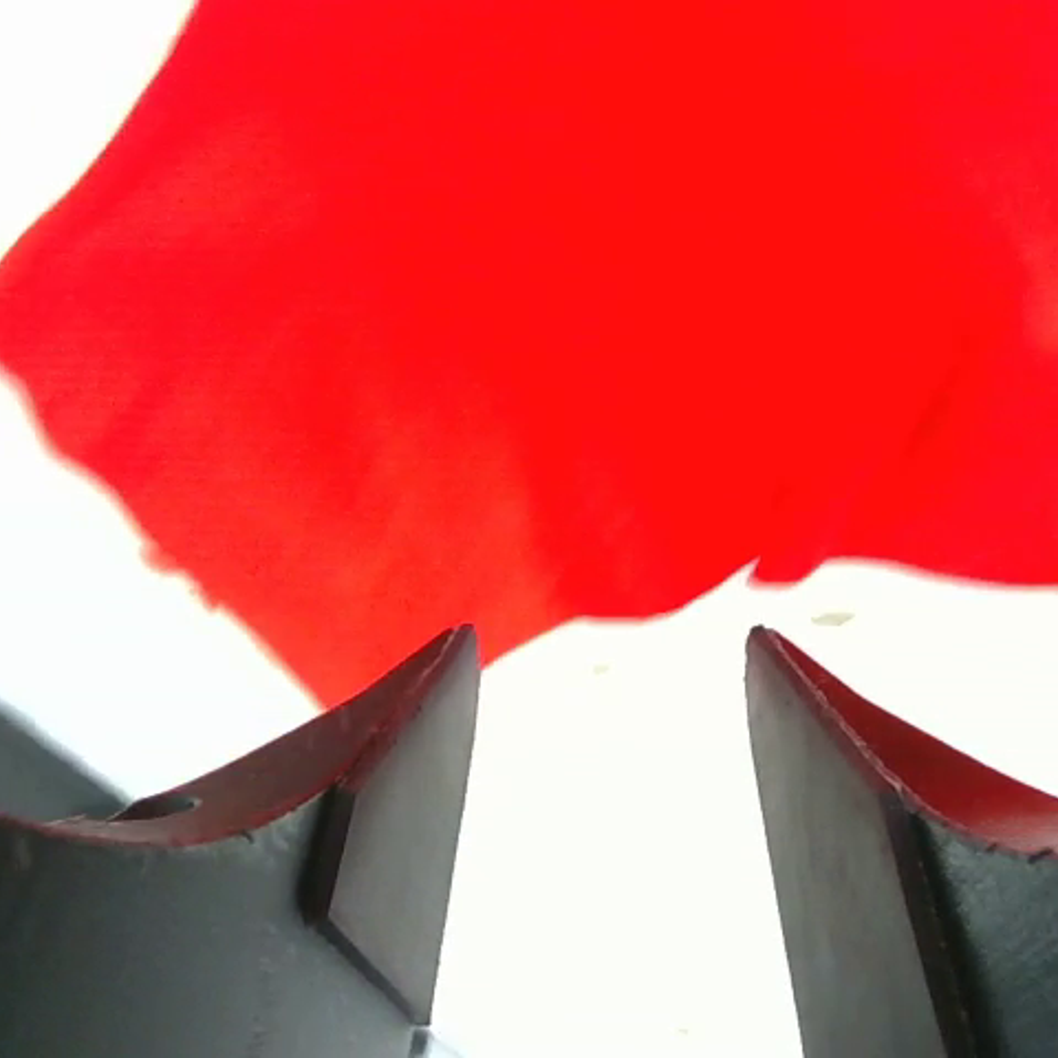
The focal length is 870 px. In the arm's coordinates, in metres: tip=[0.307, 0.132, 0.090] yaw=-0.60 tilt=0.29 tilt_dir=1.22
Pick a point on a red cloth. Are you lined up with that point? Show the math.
Red cloth: pixel (514, 318)
Where the gripper would land: (635, 437)
Error right in the picture ≈ -0.029 m
Error up in the picture ≈ 0.030 m
Picture right, in the arm's axes = (cos(yaw), sin(yaw)) = (cos(-0.60), sin(-0.60)) = (0.825, -0.565)
Picture up, in the arm's axes = (-sin(yaw), cos(yaw)) = (0.565, 0.825)
Move = error right × picture right + error up × picture up = -0.029 × (0.825, -0.565) + 0.030 × (0.565, 0.825) = (-0.007, 0.041) m
New position = tip + move = (0.307, 0.132) + (-0.007, 0.041) = (0.300, 0.173) m
Distance to move = √((-0.007)² + 0.041²) = 0.042 m
Lined up (within 0.02 m)? 0.042 ≥ 0.02, so no
